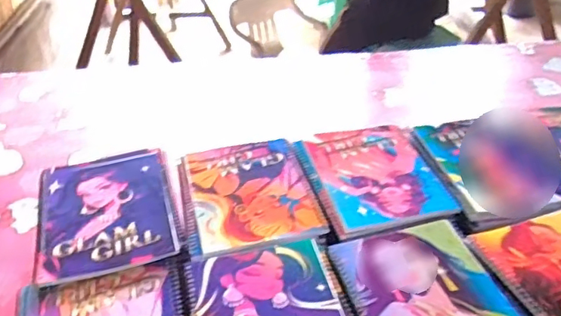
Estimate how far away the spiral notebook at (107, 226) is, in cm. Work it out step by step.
Edge pixels: (37, 235), (174, 207)
Real span ≈ 17.4 cm
Apparent span = sqrt((174 - 37)^2 + (235 - 207)^2) = 140 px
Focal length ≈ 530 px
Distance = focal length * real span / apparent span = 530 * 17.4 / 140 = 65.9 cm
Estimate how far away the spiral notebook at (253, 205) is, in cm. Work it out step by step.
Edge pixels: (185, 220), (315, 195)
Real span ≈ 17.1 cm
Apparent span = sqrt((315 - 185)^2 + (220 - 195)^2) = 132 px
Distance = focal length * real span / apparent span = 530 * 17.1 / 132 = 68.7 cm
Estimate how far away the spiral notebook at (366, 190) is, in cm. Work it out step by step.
Edge pixels: (294, 143), (460, 210)
Real span ≈ 24.0 cm
Apparent span = sqrt((460 - 294)^2 + (210 - 143)^2) = 179 px
Distance = focal length * real span / apparent span = 530 * 24.0 / 179 = 71.1 cm
